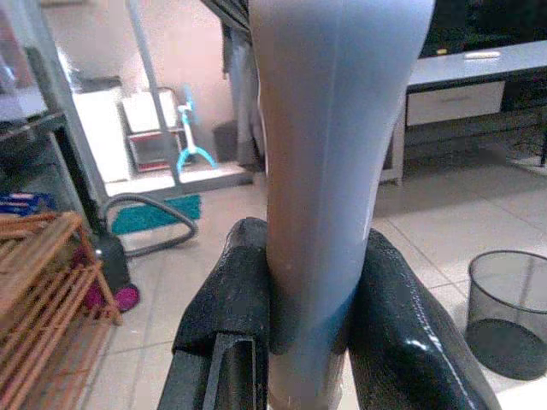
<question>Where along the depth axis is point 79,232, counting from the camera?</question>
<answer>~0.990 meters</answer>
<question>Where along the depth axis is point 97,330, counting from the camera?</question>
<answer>~1.068 meters</answer>
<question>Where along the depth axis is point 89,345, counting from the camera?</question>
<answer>~1.031 meters</answer>
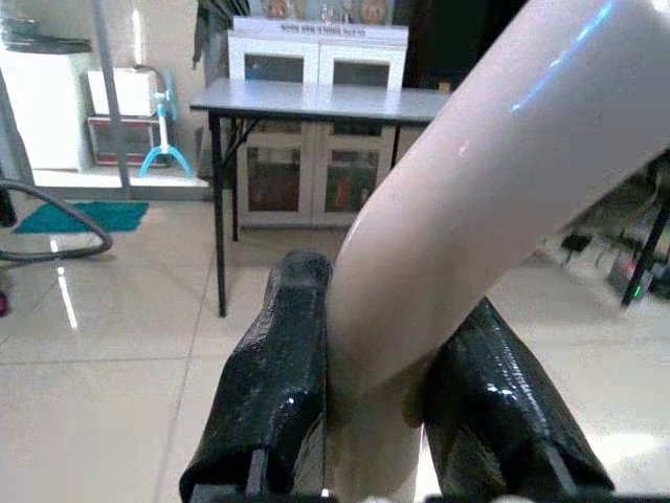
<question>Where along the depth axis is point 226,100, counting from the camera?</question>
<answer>~1.089 meters</answer>
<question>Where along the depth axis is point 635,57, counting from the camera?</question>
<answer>~0.064 meters</answer>
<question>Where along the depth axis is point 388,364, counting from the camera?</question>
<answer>~0.064 meters</answer>
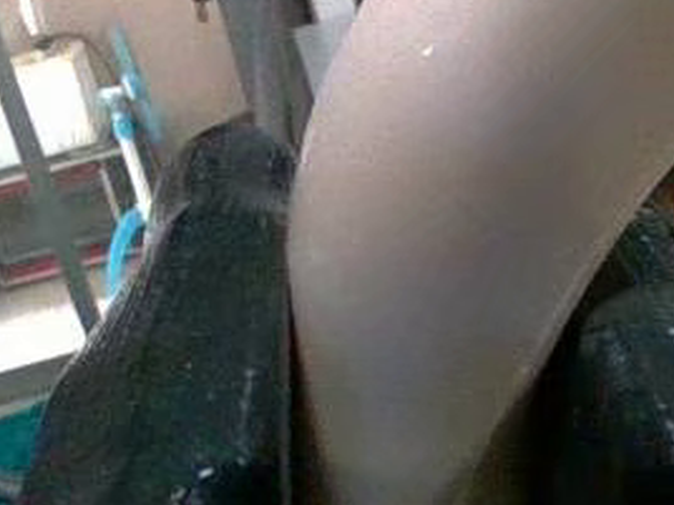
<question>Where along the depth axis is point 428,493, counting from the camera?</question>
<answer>~0.069 meters</answer>
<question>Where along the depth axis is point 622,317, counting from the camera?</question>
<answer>~0.063 meters</answer>
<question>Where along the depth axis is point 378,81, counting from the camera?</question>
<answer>~0.061 meters</answer>
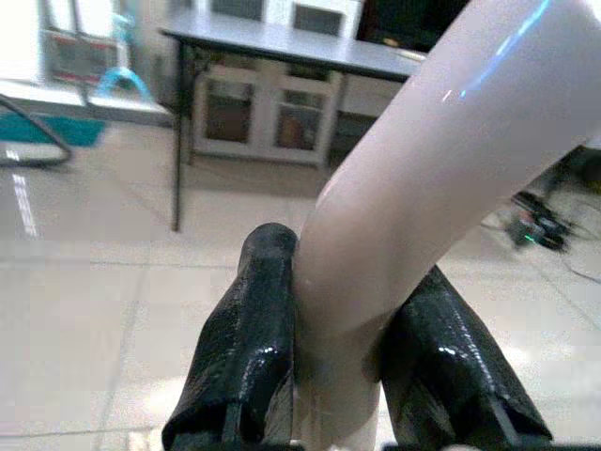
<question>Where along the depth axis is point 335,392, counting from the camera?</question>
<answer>~0.074 meters</answer>
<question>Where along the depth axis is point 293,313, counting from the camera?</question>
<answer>~0.061 meters</answer>
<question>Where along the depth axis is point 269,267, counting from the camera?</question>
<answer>~0.066 meters</answer>
